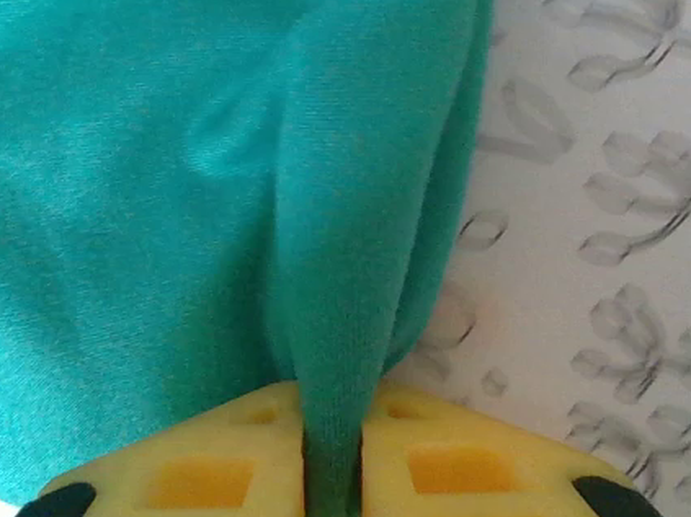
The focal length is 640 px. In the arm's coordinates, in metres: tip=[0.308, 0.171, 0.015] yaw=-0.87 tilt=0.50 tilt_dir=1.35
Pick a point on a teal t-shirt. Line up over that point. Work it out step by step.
Teal t-shirt: pixel (41, 72)
Going straight down, the gripper lands at: (338, 402)
Error right in the image ≈ -0.053 m
Error up in the image ≈ 0.052 m
Image right, in the arm's axes = (cos(yaw), sin(yaw)) = (cos(-0.87), sin(-0.87)) = (0.645, -0.764)
Image up, in the arm's axes = (-sin(yaw), cos(yaw)) = (0.764, 0.645)
Move = error right × image right + error up × image up = -0.053 × (0.645, -0.764) + 0.052 × (0.764, 0.645) = (0.006, 0.074) m
Target = tip + move = (0.308, 0.171) + (0.006, 0.074) = (0.314, 0.245) m
Distance to move = √(0.006² + 0.074²) = 0.074 m
Lined up before moving (within 0.02 m)? 0.074 ≥ 0.02, so no
